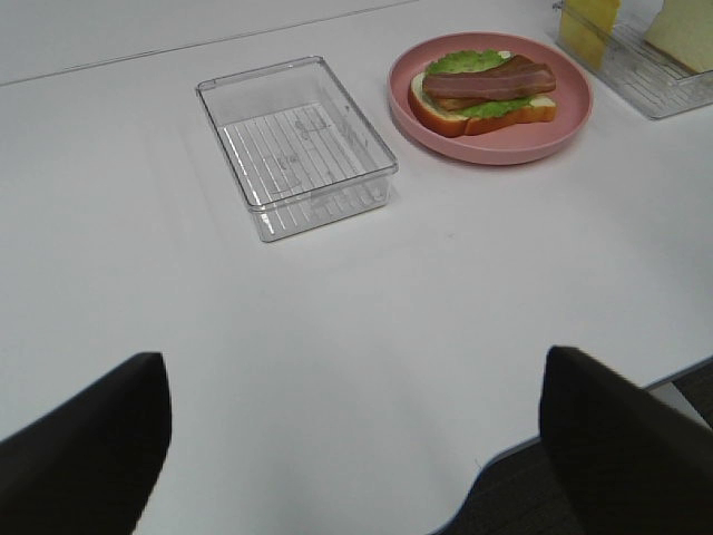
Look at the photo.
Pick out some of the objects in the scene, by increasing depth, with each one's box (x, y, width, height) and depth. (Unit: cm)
- pink plate: [389, 32, 204, 133], 55.2 cm
- green lettuce leaf: [457, 96, 76, 22], 55.2 cm
- bread slice: [408, 72, 149, 65], 56.3 cm
- bacon strip: [423, 55, 133, 46], 56.8 cm
- green lettuce leaf: [426, 49, 80, 26], 60.6 cm
- yellow cheese block: [559, 0, 62, 70], 62.4 cm
- yellow cheese block: [645, 0, 68, 72], 62.9 cm

